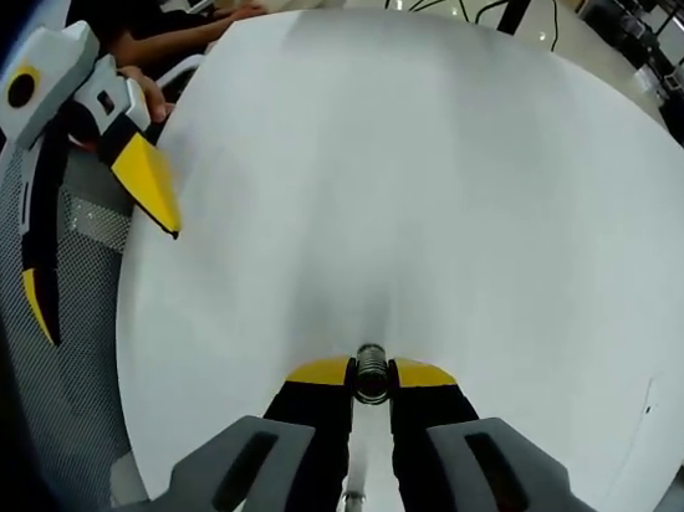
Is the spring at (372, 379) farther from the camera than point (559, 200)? no
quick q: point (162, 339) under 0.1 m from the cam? no
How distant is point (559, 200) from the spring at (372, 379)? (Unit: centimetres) About 20.0 cm apart.
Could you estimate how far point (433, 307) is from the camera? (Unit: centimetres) 15.4 cm, roughly.
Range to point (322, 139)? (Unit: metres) It's roughly 0.183 m from the lens.
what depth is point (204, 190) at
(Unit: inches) It's about 7.2 in away.
